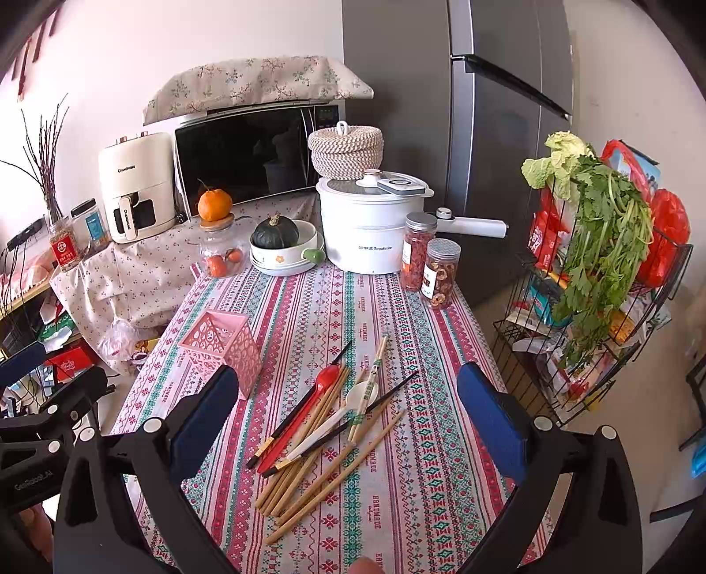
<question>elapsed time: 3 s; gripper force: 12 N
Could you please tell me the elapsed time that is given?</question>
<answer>3 s</answer>
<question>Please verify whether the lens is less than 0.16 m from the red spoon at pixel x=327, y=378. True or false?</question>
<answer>False</answer>
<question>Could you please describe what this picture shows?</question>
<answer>A robot's grippers reach over a table with a patterned cloth that holds chopsticks, spoons, jars, a pink holder and a white pot, with kitchen appliances and a rack of vegetables around it.</answer>
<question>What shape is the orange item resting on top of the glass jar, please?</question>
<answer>Roughly round</answer>
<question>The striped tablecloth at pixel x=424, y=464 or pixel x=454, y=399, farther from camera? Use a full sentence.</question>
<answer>Out of the striped tablecloth at pixel x=424, y=464 and pixel x=454, y=399, the one further from the camera is pixel x=454, y=399.</answer>
